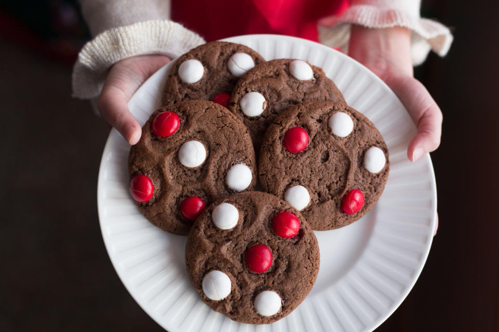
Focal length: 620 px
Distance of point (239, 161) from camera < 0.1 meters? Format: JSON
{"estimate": false}
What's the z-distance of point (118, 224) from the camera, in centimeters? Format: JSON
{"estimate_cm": 34.7}
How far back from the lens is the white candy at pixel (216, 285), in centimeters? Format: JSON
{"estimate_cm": 32.8}
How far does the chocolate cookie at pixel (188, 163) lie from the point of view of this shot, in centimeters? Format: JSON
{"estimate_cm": 34.1}
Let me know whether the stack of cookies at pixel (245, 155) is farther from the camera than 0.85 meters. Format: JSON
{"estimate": false}
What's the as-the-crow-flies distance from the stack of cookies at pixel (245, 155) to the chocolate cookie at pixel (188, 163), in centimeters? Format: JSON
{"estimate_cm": 3.2}
